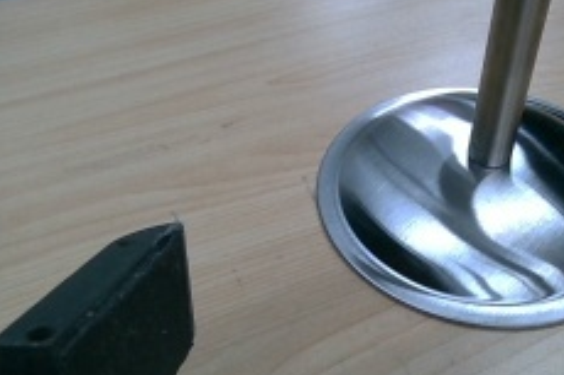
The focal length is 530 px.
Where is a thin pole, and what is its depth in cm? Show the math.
Location: (518, 18)
Opposite edges: (489, 36), (539, 48)
Size in the image = √((539 − 489)² + (48 − 36)²) = 51 px
True size ≈ 1.8 cm
Distance from the camera = focal length × true size / size in the image = 530 × 1.8 / 51 = 18.7 cm
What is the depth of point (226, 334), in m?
0.20
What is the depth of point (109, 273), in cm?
7.7
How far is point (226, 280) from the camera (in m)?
0.21
